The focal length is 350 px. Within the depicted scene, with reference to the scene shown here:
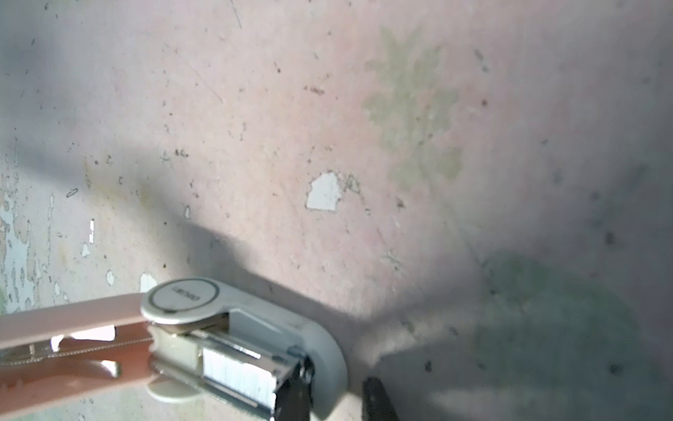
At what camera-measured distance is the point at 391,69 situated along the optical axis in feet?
0.266

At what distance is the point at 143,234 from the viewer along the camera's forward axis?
0.477 ft

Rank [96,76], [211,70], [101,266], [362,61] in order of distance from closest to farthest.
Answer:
[362,61] < [211,70] < [96,76] < [101,266]

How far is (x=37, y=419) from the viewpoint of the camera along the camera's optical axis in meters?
0.257

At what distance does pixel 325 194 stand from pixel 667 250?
0.069 m

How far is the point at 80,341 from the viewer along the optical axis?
0.100 metres

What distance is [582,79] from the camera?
64mm

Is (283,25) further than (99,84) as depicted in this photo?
No

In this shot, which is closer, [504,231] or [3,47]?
[504,231]

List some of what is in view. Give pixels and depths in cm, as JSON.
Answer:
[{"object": "staples", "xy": [237, 371], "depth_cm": 9.1}, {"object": "stapler", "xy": [188, 300], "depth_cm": 10.4}]

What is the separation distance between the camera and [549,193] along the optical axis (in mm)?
70

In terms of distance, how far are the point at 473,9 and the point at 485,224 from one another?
0.136ft

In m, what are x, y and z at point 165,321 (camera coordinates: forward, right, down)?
(0.095, -0.046, 0.028)

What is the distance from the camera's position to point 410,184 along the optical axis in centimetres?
8.4

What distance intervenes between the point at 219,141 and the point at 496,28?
8.3 centimetres

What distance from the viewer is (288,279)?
0.108 meters

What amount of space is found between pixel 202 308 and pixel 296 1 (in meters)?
0.082

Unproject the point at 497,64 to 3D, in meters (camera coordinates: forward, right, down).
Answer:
(0.070, 0.032, -0.027)
